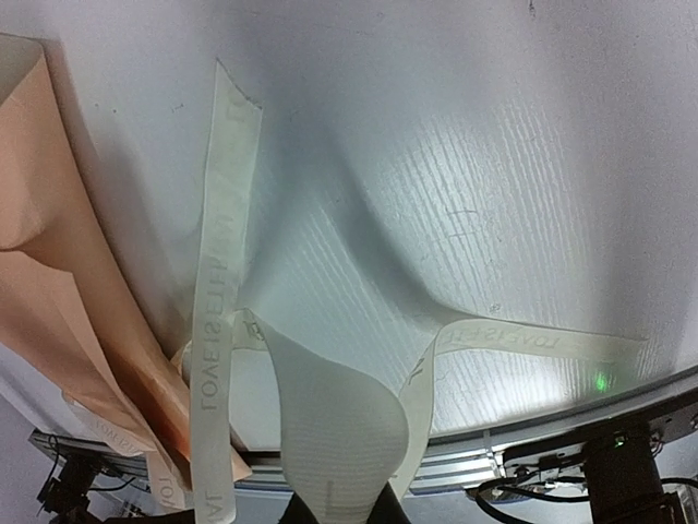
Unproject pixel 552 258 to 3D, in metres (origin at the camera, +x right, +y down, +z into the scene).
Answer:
(0.106, -0.002, 0.169)

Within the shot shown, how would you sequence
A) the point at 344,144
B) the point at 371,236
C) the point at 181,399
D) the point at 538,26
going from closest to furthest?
the point at 538,26 → the point at 344,144 → the point at 371,236 → the point at 181,399

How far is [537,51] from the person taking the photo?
11.7 cm

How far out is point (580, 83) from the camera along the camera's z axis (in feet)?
0.391

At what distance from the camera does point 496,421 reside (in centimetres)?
25.8

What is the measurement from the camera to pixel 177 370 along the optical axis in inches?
10.19

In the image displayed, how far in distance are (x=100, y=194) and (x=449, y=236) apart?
196 millimetres

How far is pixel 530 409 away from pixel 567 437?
0.048 metres

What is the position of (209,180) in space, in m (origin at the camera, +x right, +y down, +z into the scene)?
(-0.064, -0.040, 0.174)

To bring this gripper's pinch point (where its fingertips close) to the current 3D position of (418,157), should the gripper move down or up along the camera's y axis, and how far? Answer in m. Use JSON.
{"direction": "up", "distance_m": 0.095}

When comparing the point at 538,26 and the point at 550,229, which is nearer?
the point at 538,26

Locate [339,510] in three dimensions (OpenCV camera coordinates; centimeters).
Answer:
(0.0, 5.7, 7.3)

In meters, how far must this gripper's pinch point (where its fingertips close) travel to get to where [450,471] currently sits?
0.258

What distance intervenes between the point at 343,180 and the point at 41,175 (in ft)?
0.492

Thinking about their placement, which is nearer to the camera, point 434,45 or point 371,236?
point 434,45

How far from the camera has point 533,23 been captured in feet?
0.361

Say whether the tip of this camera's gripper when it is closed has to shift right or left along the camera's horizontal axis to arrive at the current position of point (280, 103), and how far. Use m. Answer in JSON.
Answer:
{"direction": "left", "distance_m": 0.028}

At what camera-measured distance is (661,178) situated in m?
0.132

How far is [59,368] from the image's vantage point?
0.226 m

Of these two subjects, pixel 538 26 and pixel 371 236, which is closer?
pixel 538 26

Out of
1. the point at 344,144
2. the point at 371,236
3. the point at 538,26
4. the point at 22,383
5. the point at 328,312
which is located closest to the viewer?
the point at 538,26

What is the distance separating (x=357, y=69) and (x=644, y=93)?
12.5cm

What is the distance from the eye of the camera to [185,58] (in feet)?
0.455

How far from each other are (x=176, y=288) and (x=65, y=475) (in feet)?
1.960

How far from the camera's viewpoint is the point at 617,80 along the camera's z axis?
114mm

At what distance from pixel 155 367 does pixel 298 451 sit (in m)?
0.191

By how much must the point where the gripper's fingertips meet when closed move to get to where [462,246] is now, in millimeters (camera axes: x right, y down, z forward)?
(56, -59, 80)
